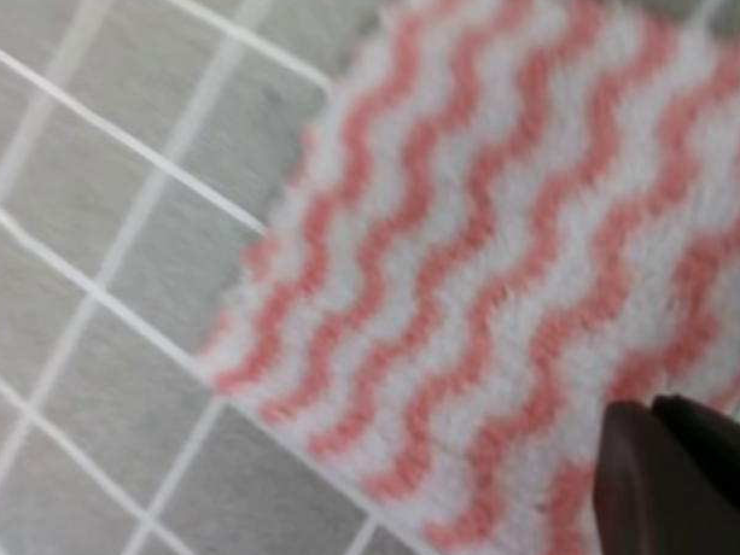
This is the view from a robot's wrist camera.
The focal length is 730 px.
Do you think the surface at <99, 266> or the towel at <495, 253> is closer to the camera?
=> towel at <495, 253>
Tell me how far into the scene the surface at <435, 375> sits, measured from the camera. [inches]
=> 6.4
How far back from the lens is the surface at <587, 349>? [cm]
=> 15.1
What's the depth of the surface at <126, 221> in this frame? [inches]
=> 7.7
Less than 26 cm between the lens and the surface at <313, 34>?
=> Yes
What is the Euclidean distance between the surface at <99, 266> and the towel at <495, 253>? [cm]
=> 10.7
